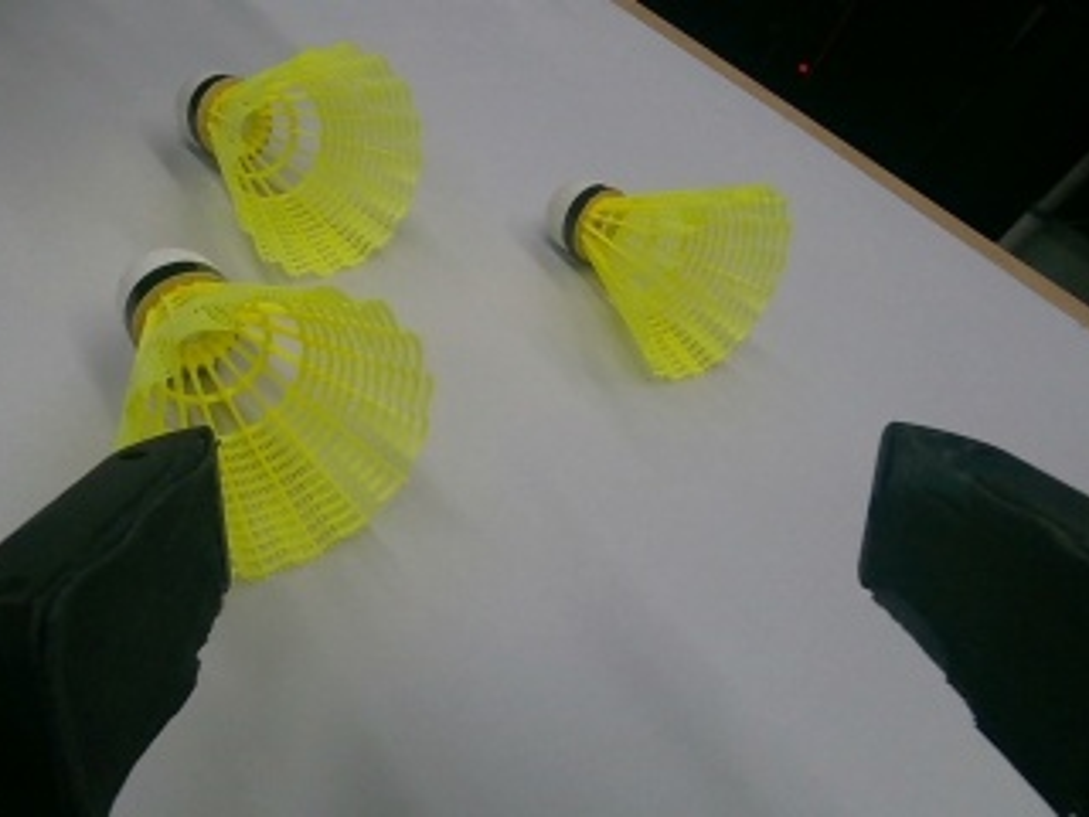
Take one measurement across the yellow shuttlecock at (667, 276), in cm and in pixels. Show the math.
Real size ~ 5.8 cm
Edge pixels: (665, 376), (669, 192)
Size in pixels = sqrt((669 - 665)**2 + (376 - 192)**2) = 184 px
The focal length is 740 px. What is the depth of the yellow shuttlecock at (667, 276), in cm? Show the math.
Depth = focal length * real size / size in pixels = 740 * 5.8 / 184 = 23.3 cm
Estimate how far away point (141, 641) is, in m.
0.070
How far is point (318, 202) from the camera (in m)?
0.236
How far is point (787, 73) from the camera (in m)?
1.928
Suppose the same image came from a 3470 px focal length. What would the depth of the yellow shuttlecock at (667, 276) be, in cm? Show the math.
Depth = focal length * real size / size in pixels = 3470 * 5.8 / 184 = 109.4 cm
